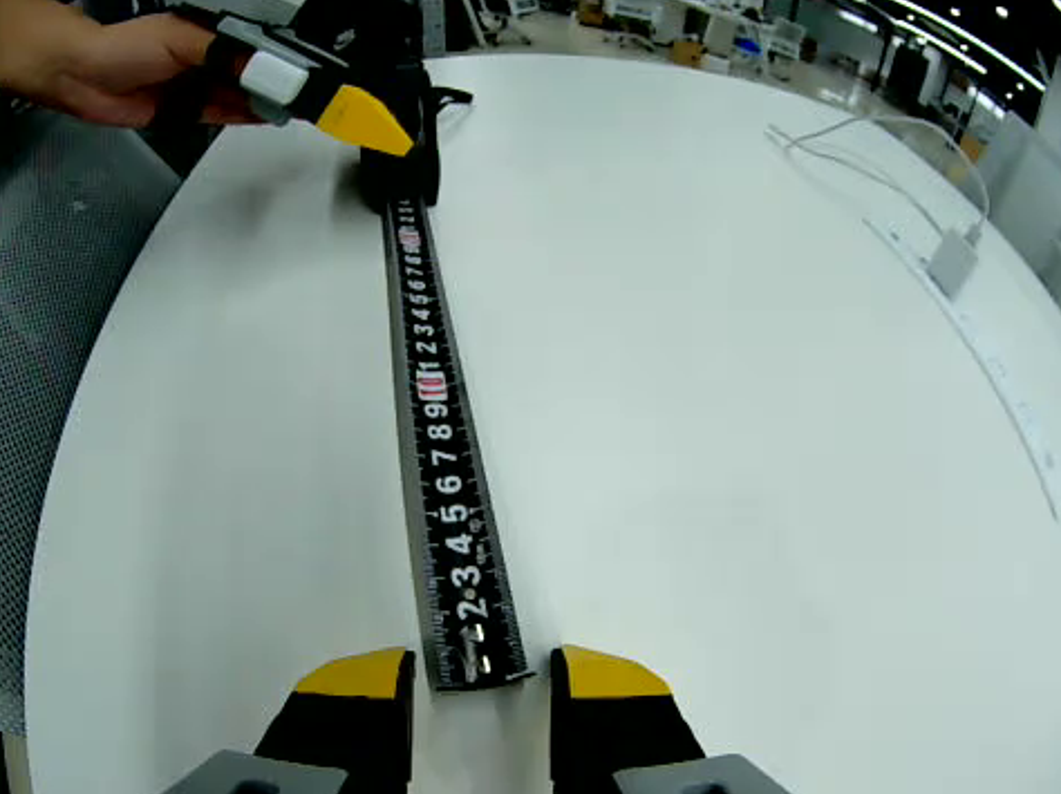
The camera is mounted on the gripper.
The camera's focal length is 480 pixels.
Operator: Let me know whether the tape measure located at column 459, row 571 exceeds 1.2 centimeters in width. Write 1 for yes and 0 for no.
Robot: 1
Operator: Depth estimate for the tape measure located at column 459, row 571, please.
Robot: about 13 centimeters
